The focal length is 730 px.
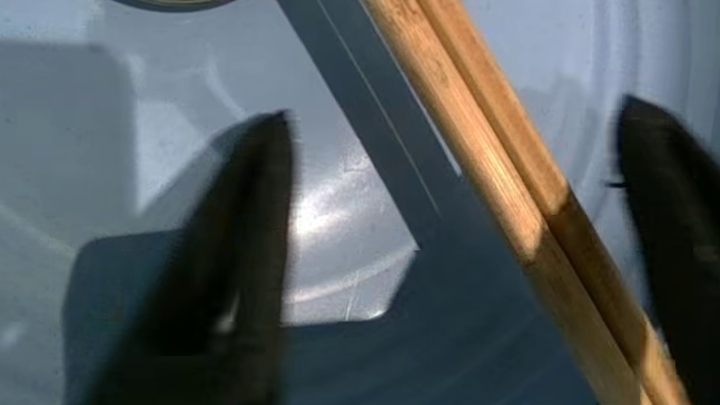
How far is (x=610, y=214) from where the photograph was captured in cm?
14.7

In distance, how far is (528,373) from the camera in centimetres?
13.8

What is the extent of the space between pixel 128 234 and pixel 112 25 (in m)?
0.039

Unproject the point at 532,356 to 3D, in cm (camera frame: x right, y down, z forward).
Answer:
(3.4, 3.0, 14.0)

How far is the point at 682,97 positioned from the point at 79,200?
12.1 centimetres

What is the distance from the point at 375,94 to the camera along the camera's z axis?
14.6 cm

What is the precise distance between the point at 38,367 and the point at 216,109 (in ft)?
0.178

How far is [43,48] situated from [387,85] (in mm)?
64

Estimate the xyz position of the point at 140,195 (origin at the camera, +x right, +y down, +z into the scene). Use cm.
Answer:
(-4.0, -0.1, 13.5)

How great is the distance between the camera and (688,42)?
148mm

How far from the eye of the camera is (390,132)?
0.480 feet

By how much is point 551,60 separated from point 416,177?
4.0 cm

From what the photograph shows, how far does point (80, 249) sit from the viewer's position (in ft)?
0.435

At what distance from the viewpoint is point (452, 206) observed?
0.147 meters

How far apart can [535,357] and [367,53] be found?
2.71 inches

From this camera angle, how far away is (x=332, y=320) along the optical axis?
141 millimetres

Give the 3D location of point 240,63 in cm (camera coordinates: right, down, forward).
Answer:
(-2.3, -2.7, 14.0)

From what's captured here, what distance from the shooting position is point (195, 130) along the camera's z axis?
0.138 m
